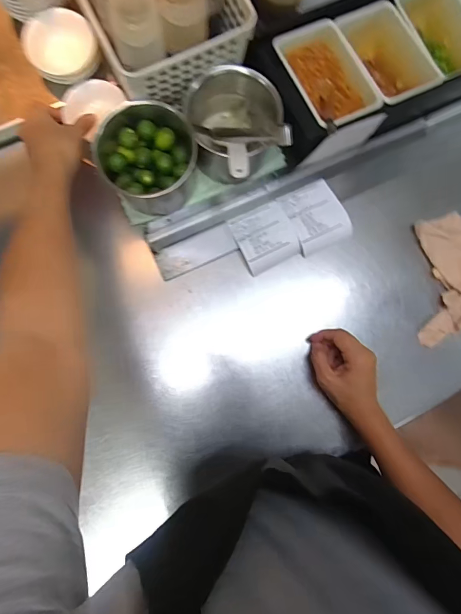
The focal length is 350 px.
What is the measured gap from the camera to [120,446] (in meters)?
0.46

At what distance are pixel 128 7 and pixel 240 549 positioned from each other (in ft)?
1.57

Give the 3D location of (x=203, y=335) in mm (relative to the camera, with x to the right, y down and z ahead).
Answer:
(-38, 41, 484)

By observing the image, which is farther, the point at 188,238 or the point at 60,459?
the point at 188,238

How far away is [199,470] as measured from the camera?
0.46m

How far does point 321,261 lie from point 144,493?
388mm

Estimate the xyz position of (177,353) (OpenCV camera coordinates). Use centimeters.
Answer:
(-7.4, 6.5, 48.0)

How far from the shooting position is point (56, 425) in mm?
251

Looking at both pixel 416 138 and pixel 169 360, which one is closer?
pixel 169 360

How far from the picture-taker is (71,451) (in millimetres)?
254

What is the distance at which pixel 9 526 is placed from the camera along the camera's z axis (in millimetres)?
172

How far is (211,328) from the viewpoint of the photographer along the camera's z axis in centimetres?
48.5

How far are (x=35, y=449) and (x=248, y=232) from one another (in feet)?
1.17

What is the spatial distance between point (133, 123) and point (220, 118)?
0.12 m

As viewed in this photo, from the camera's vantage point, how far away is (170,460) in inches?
18.02

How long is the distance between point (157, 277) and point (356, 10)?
0.46 metres

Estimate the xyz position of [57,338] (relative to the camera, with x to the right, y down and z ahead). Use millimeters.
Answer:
(-137, 25, 273)

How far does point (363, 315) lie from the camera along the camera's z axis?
0.49m

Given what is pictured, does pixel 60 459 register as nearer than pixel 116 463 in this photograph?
Yes

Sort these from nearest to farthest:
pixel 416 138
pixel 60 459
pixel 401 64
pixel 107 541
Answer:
pixel 60 459, pixel 107 541, pixel 401 64, pixel 416 138

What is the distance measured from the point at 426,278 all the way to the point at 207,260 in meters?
0.31

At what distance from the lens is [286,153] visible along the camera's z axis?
50.3cm

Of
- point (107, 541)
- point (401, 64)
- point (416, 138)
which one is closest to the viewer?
point (107, 541)
